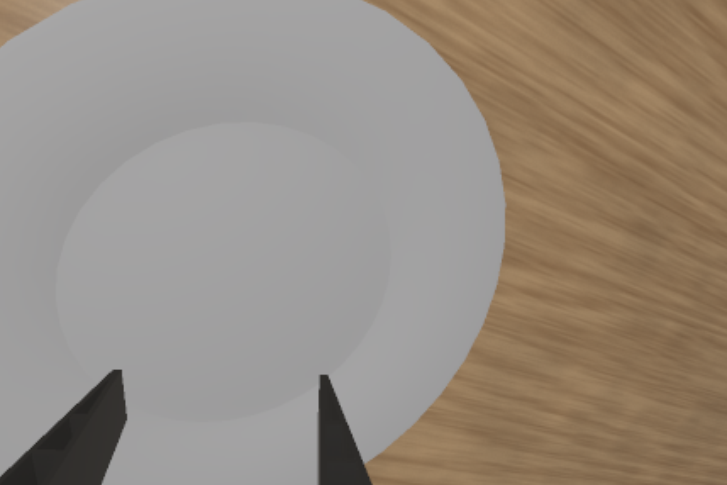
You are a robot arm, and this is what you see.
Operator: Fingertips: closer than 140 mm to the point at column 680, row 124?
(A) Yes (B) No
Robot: (B)
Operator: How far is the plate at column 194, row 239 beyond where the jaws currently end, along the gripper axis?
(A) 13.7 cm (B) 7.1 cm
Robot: (B)
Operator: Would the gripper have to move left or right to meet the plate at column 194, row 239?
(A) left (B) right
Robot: (A)
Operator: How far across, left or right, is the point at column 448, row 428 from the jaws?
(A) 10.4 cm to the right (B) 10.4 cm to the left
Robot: (A)
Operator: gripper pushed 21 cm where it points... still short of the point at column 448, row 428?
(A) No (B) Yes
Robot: (A)
